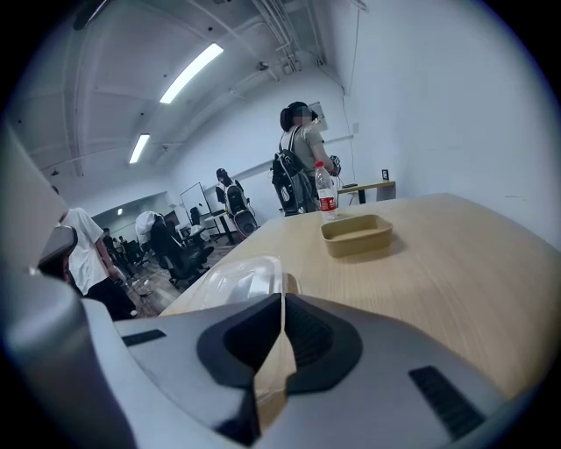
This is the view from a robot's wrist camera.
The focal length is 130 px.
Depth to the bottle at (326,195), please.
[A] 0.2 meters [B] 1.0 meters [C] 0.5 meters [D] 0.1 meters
C

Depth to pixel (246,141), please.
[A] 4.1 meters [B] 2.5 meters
B

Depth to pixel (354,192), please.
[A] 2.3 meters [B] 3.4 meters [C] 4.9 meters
A

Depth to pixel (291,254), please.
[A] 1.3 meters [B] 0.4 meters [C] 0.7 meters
B

